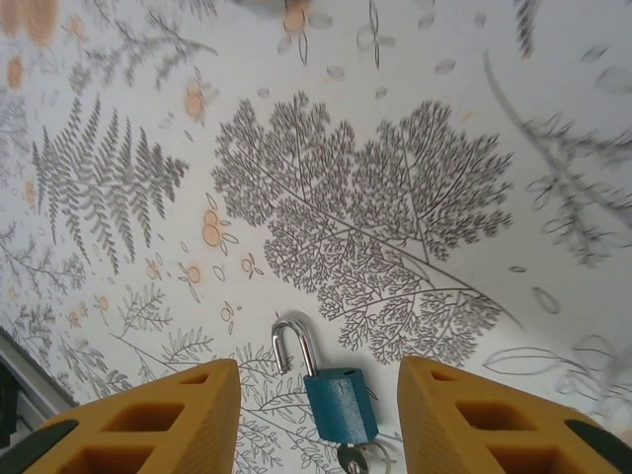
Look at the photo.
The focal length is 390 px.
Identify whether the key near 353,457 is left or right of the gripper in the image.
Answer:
Right, as far as I can tell.
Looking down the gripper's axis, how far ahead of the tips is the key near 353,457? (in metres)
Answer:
0.026 m more.
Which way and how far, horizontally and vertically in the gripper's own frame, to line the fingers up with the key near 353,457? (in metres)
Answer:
Shift 0.013 m right and 0.069 m down.
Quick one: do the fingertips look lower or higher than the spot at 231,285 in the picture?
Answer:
The fingertips are lower in the picture.
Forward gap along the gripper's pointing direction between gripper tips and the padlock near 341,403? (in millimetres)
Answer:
About 31 mm along the axis.
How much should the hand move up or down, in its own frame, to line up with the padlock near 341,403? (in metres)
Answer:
Go 0.045 m down.
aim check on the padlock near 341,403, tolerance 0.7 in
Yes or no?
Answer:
no
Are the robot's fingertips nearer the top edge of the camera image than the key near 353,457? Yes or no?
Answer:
Yes.
